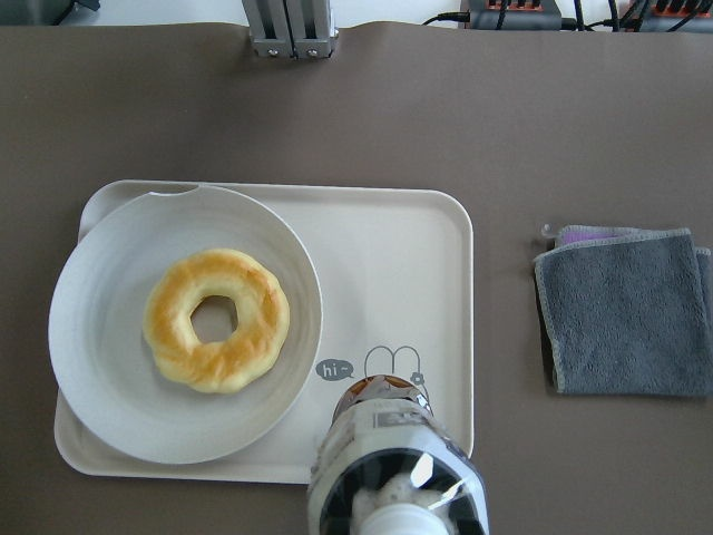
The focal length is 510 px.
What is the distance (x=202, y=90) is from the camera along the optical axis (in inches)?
17.06

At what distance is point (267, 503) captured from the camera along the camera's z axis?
379 millimetres

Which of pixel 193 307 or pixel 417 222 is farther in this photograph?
pixel 417 222

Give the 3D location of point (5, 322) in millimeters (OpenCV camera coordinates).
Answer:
(-276, 44, 402)

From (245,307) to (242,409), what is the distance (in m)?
0.078

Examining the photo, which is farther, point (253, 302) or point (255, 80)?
point (255, 80)

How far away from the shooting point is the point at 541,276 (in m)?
0.400

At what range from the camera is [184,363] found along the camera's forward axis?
36.3 cm

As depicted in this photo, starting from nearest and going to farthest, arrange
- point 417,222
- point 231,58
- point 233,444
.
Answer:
point 233,444 < point 417,222 < point 231,58

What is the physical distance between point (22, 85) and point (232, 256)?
24.9 cm

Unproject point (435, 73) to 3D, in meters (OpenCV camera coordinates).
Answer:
(0.065, -0.163, 0.436)

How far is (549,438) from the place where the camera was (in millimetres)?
386

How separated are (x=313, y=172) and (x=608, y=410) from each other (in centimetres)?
29.4

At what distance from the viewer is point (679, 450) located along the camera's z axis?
384mm

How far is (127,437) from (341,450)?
0.772ft

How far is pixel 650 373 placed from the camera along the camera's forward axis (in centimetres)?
38.5

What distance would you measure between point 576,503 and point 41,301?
1.428 ft

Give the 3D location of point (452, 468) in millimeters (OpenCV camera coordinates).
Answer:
(33, 71, 181)

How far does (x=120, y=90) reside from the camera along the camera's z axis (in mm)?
434

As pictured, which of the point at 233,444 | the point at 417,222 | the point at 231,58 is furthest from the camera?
the point at 231,58

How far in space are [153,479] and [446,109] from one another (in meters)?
0.370

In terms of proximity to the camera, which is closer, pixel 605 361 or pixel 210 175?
pixel 605 361

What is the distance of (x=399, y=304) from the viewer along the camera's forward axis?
0.401m
